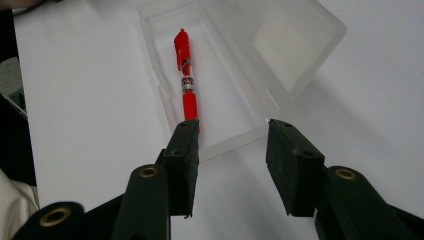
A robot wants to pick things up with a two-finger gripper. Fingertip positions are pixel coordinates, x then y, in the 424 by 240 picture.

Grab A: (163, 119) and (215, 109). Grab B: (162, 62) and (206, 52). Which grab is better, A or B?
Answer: B

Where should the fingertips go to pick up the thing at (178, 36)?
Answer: [[171, 62], [197, 57]]

